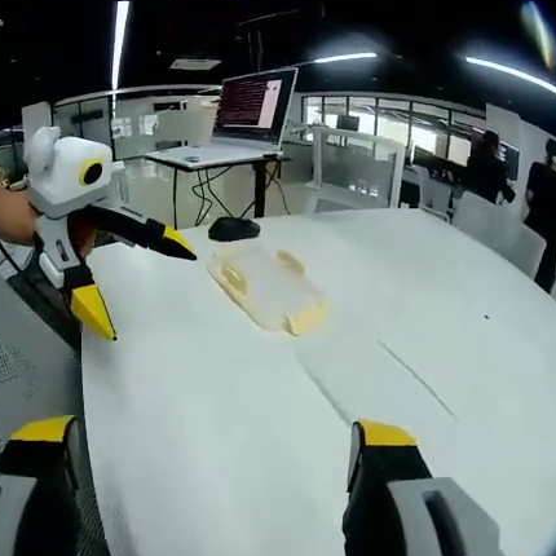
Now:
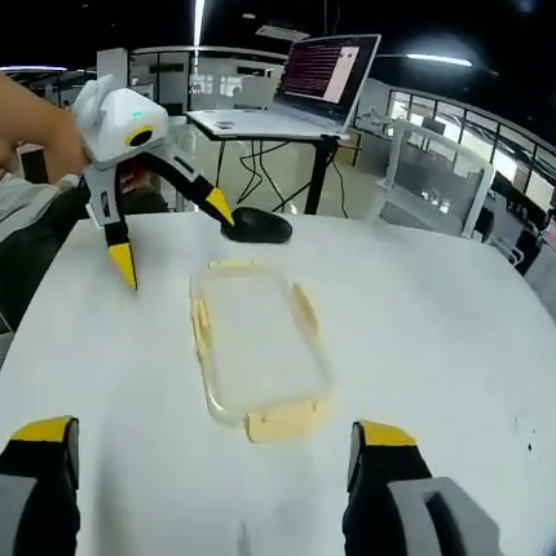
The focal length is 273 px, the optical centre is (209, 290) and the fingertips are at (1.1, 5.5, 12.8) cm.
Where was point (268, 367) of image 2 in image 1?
[282, 298]
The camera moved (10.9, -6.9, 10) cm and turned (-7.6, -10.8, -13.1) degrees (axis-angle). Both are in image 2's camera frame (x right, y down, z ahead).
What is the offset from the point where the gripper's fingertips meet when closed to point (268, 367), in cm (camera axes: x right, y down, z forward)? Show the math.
In image 1: (282, 298)
Lens distortion: small
With the camera's turn undone = (282, 298) rotated by (7.6, 10.8, 13.1) degrees = (341, 285)
Shift in y = 285 − 367 = -82 px
Pixels from centre = 285 − 290 = -5 px
Depth = (focal length × move down − pixels from centre × move ahead) ÷ shift = (273 × (-6.9) − (-5) × 10) ÷ (-82) = (-1883.7 − (-50)) ÷ (-82) = -1833.7 ÷ (-82) = 22.4 cm
Right of the camera ≈ 5.0 cm
Down from the camera ≈ 6.7 cm
From the fingertips = (right, down, depth) − fingertips = (5.0, 6.7, 22.4) − (1.1, 5.5, 12.8) = (3.9, 1.2, 9.6) cm
Would the fingertips close on that exact spot? no
